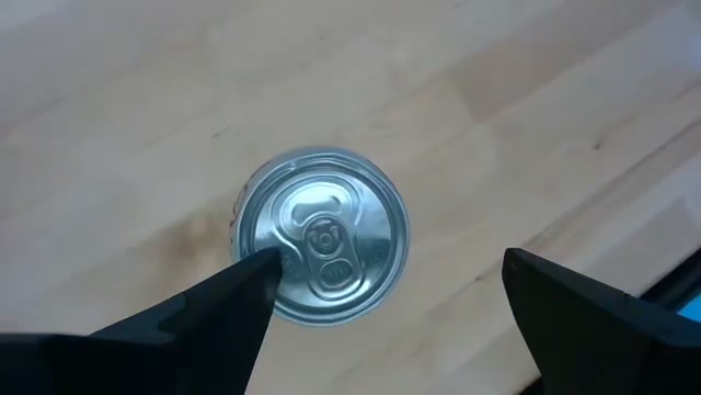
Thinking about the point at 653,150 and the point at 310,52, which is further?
the point at 653,150

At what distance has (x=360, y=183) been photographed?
12.5 cm

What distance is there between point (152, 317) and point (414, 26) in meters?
0.242

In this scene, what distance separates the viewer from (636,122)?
0.916 feet

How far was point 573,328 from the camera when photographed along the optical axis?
0.245ft

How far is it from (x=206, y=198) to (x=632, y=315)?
0.212 m

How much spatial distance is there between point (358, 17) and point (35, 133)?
0.681 feet

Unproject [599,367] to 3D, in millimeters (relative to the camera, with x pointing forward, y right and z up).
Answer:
(68, 48, -32)

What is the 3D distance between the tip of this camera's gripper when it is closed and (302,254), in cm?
3.0

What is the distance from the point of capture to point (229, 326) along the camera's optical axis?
0.076 m

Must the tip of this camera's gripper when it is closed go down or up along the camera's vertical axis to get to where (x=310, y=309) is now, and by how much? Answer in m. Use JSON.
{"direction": "down", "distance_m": 0.019}

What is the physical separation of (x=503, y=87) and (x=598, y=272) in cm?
16.2

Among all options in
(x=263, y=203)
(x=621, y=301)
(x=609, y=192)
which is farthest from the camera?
(x=609, y=192)

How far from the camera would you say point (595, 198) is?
27.3 cm

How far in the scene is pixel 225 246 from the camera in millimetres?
222

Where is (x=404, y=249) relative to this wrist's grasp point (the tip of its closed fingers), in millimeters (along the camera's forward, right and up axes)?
(20, 9, 1)

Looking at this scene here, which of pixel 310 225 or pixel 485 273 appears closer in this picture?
pixel 310 225

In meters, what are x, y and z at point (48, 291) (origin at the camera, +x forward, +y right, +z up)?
(0.204, -0.178, -0.052)

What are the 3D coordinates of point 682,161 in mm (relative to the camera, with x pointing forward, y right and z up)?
(289, 271, 32)

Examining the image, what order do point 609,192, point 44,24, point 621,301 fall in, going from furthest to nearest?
point 609,192 → point 44,24 → point 621,301

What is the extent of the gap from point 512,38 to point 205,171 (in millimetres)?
234

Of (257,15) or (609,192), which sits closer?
(257,15)

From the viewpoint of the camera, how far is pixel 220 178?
221 mm

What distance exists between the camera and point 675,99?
0.939ft

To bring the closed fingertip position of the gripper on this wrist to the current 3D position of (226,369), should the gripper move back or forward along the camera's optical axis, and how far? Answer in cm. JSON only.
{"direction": "back", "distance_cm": 3.4}

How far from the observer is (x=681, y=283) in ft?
0.937

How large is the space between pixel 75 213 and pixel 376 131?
19.0 cm
